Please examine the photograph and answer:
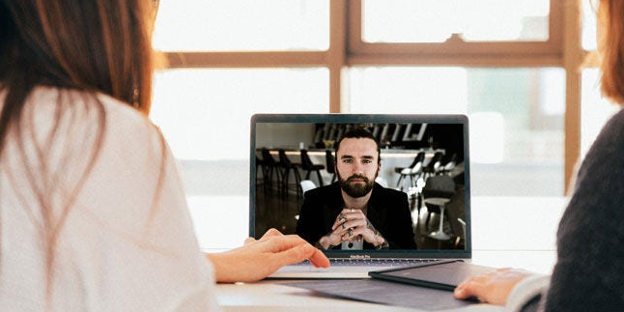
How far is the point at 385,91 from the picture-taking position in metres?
2.88

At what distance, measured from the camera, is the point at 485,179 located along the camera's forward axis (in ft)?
9.54

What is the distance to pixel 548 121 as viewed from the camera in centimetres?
285

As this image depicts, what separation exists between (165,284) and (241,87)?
2251mm

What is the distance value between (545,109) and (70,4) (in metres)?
2.38

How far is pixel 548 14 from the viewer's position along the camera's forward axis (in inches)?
111

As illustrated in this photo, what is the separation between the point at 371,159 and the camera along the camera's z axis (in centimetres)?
151

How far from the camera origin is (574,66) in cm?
272

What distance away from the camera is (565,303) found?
778 mm

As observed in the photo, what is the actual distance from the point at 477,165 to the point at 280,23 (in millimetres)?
927

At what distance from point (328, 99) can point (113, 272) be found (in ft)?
7.15

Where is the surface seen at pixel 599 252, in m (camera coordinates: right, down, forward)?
(0.28, 0.09, 0.76)

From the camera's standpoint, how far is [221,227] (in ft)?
9.39

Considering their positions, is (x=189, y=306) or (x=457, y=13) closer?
(x=189, y=306)

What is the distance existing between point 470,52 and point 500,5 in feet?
0.72

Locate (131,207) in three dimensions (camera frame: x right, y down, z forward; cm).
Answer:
(-15, 4, 66)

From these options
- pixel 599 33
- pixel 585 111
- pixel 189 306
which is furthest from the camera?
pixel 585 111

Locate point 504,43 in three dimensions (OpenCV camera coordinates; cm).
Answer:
(70, -41, 280)

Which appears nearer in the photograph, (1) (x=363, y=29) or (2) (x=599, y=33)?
(2) (x=599, y=33)

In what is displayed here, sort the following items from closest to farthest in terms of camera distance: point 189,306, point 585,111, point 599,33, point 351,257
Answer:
point 189,306
point 599,33
point 351,257
point 585,111

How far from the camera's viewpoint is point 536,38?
281 centimetres

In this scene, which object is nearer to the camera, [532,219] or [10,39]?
[10,39]

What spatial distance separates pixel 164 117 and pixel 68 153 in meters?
2.27
